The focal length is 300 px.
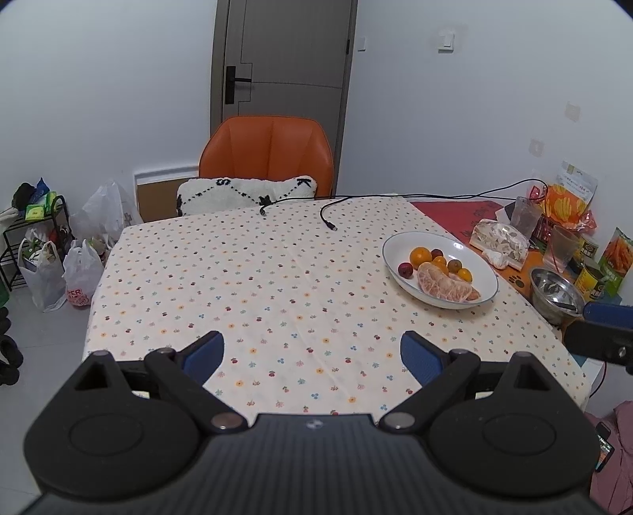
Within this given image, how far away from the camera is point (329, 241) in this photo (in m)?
0.554

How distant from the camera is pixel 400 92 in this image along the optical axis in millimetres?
1300

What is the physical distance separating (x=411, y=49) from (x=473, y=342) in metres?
1.446

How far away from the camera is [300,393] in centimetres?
28.8

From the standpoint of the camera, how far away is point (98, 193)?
1258 millimetres

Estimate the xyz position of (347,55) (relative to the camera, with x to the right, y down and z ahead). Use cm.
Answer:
(22.3, -137.9, 157.9)

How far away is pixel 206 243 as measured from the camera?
515mm

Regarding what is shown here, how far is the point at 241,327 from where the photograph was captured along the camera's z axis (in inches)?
14.08

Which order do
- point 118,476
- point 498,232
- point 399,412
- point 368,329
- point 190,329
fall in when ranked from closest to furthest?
point 118,476, point 399,412, point 190,329, point 368,329, point 498,232

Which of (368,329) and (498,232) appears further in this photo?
(498,232)

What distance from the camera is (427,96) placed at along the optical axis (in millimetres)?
1145

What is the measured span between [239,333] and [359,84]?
5.864 ft

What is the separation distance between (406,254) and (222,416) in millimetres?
489

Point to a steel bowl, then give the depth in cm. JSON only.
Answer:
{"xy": [554, 288], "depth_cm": 43.9}

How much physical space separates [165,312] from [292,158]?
31.60 inches

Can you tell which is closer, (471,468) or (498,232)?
(471,468)

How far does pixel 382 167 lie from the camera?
5.203ft

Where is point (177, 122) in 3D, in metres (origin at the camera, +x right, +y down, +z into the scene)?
(-0.803, -0.834, 1.445)
